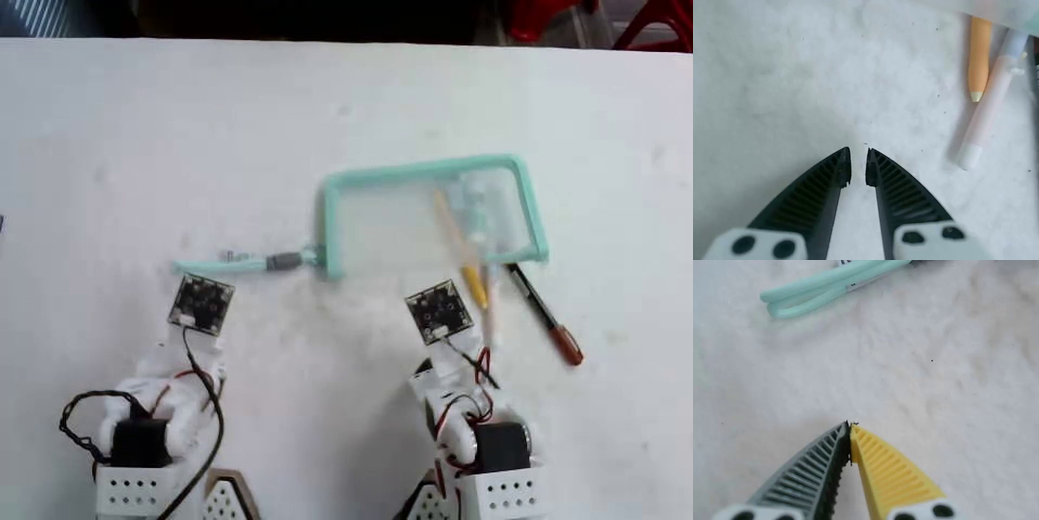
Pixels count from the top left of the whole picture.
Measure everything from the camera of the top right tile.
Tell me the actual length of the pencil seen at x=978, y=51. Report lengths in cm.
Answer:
6.2 centimeters
